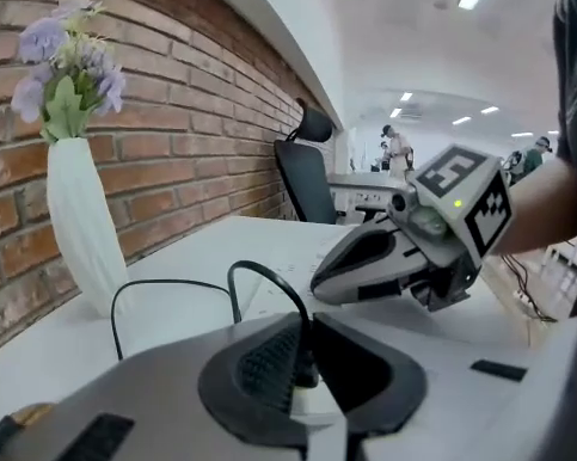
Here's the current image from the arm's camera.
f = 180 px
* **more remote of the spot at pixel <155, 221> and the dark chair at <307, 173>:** the dark chair at <307, 173>
